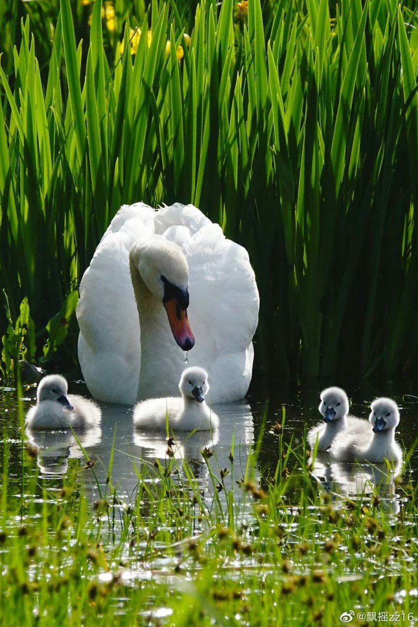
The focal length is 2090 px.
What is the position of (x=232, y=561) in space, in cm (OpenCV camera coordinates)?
(7, 78, 655)

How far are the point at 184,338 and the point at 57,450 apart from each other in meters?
1.69

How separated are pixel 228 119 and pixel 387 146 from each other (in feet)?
4.15

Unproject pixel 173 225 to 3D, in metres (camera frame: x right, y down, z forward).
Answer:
(-0.24, -0.58, 13.80)

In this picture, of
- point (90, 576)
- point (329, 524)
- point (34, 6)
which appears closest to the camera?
point (90, 576)

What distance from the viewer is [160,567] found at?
656 cm

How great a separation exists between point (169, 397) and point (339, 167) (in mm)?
1951

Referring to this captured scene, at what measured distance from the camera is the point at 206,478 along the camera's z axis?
369 inches

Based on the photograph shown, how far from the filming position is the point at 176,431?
1136cm

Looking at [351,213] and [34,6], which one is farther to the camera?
[34,6]

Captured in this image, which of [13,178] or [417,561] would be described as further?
[13,178]

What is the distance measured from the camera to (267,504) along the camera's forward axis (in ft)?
25.0

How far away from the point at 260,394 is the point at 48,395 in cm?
243

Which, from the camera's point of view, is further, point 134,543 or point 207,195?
point 207,195

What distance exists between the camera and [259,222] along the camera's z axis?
13.8m

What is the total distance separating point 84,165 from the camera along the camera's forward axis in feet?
45.1

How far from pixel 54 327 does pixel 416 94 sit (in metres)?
2.92

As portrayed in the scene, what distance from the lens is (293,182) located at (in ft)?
43.2

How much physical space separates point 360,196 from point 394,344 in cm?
106

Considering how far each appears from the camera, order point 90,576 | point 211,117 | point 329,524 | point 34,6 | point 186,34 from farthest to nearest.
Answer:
1. point 34,6
2. point 186,34
3. point 211,117
4. point 329,524
5. point 90,576

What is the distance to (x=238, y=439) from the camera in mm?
10922

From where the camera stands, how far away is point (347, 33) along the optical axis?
13289 millimetres

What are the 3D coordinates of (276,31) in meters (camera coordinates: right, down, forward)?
(0.47, -1.96, 14.46)
